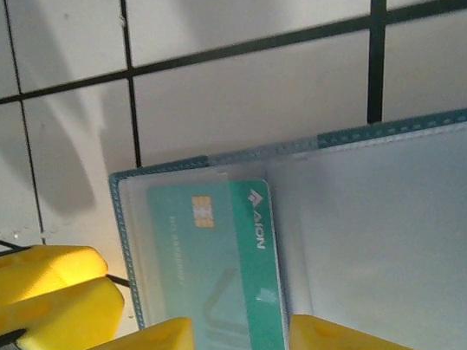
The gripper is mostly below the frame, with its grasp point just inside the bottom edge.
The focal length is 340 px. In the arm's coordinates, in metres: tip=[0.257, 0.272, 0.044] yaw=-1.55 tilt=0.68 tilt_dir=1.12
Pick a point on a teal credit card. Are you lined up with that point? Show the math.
Teal credit card: at (212, 228)
Spot straight below the gripper: (283, 301)
Offset right in the picture ~ -0.029 m
Offset up in the picture ~ 0.022 m
Picture right, in the arm's axes = (cos(yaw), sin(yaw)) = (cos(-1.55), sin(-1.55)) = (0.021, -1.000)
Picture up, in the arm's axes = (-sin(yaw), cos(yaw)) = (1.000, 0.021)
Move = offset right * picture right + offset up * picture up = -0.029 * (0.021, -1.000) + 0.022 * (1.000, 0.021) = (0.021, 0.029) m
Target = tip + move = (0.257, 0.272) + (0.021, 0.029) = (0.278, 0.301) m
Length of the move = sqrt(0.021**2 + 0.029**2) = 0.036 m
Lined up (within 0.02 m)? 0.036 >= 0.02, so no
